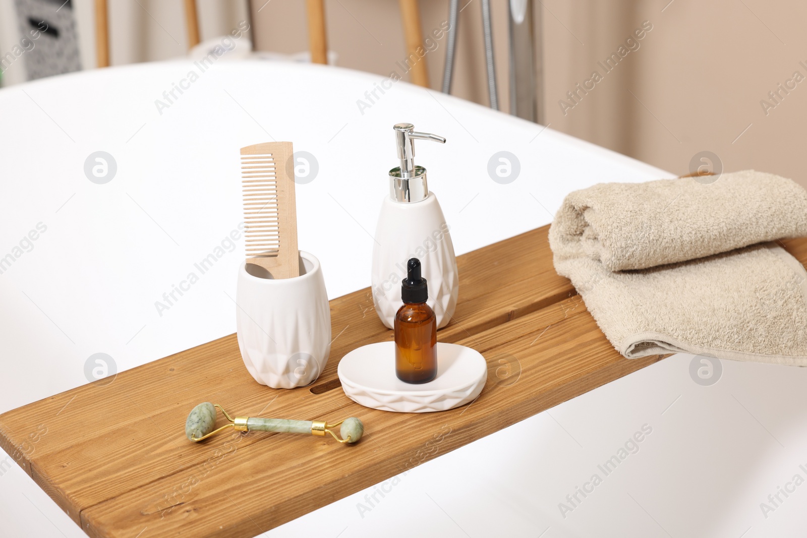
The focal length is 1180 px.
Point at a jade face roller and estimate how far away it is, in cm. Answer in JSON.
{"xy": [314, 427], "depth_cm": 92.7}
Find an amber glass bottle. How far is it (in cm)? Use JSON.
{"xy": [415, 331], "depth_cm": 94.3}
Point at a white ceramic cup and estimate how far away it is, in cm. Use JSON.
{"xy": [284, 323], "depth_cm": 95.4}
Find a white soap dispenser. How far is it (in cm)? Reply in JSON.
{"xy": [412, 236], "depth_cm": 102.7}
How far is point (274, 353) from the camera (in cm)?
96.6
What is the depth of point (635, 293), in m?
1.072
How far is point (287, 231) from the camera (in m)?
0.965
